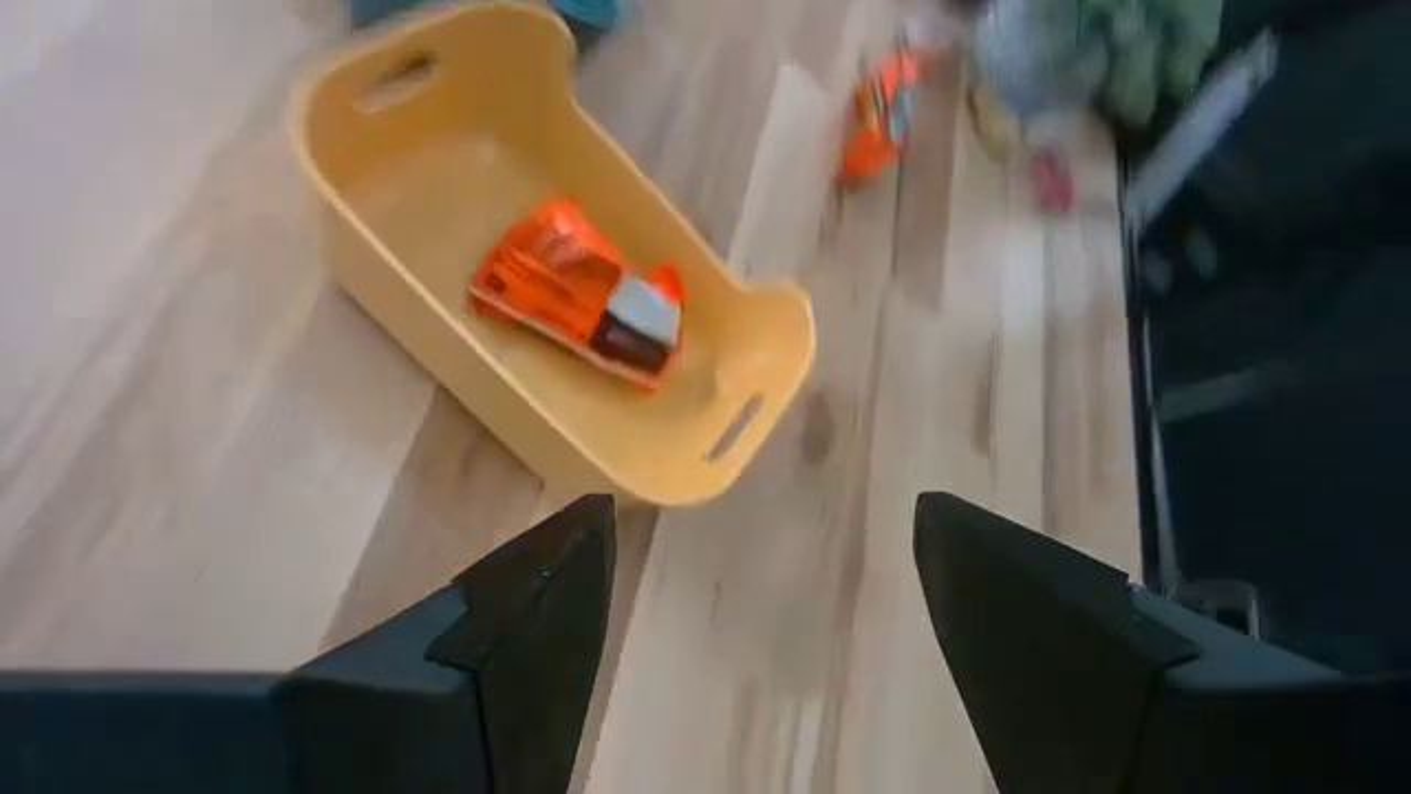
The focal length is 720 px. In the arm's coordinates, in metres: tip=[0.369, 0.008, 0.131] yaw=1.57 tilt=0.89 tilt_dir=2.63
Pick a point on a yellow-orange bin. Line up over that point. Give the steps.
Yellow-orange bin: pixel (419, 164)
Spot straight below the gripper: (508, 615)
Gap right in the image ~ -0.051 m
Gap up in the image ~ 0.141 m
Image right, in the arm's axes = (cos(yaw), sin(yaw)) = (cos(1.57), sin(1.57)) = (0.001, 1.000)
Image up, in the arm's axes = (-sin(yaw), cos(yaw)) = (-1.000, 0.001)
Move = gap right * image right + gap up * image up = -0.051 * (0.001, 1.000) + 0.141 * (-1.000, 0.001) = (-0.141, -0.051) m
Target = tip + move = (0.369, 0.008) + (-0.141, -0.051) = (0.228, -0.043) m
Length of the move = sqrt((-0.141)**2 + (-0.051)**2) = 0.150 m
Already lined up (within 0.02 m)? 0.150 >= 0.02, so no
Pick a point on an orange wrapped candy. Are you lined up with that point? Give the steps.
Orange wrapped candy: pixel (583, 298)
Spot straight below the gripper: (508, 615)
Gap right in the image ~ 0.004 m
Gap up in the image ~ 0.097 m
Image right, in the arm's axes = (cos(yaw), sin(yaw)) = (cos(1.57), sin(1.57)) = (0.001, 1.000)
Image up, in the arm's axes = (-sin(yaw), cos(yaw)) = (-1.000, 0.001)
Move = gap right * image right + gap up * image up = 0.004 * (0.001, 1.000) + 0.097 * (-1.000, 0.001) = (-0.097, 0.004) m
Target = tip + move = (0.369, 0.008) + (-0.097, 0.004) = (0.272, 0.012) m
Length of the move = sqrt((-0.097)**2 + 0.004**2) = 0.097 m
Lined up (within 0.02 m)? 0.097 >= 0.02, so no
